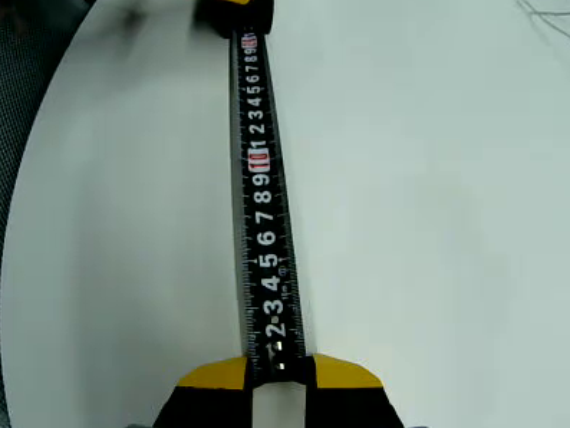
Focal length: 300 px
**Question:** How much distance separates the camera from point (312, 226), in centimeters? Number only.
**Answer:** 14.1

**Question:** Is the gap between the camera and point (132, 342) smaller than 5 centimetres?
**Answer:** No

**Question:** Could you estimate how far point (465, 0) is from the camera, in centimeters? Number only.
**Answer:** 20.7

